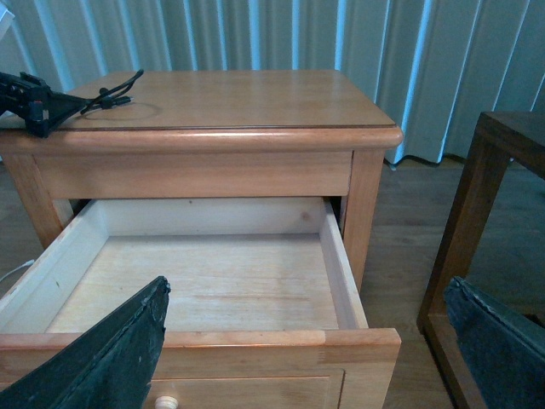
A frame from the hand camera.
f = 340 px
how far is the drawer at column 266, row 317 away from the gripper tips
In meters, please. 0.319 meters
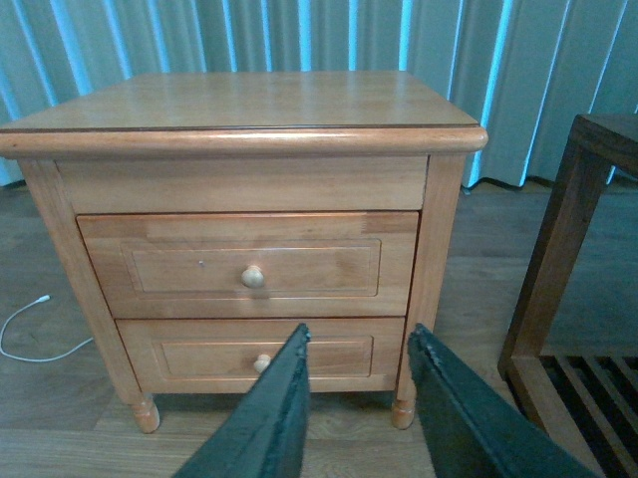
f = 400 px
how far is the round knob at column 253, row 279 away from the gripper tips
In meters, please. 0.371 meters
